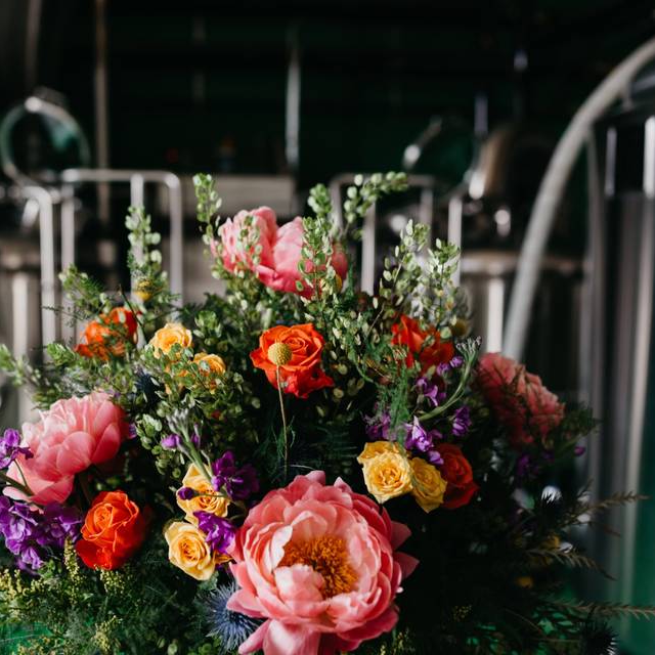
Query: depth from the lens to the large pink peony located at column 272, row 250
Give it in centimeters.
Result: 104.0
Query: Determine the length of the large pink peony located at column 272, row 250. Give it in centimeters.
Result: 11.9
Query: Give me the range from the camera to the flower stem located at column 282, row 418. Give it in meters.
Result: 0.988
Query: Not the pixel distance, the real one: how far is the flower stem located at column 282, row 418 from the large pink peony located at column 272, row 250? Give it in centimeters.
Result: 15.6
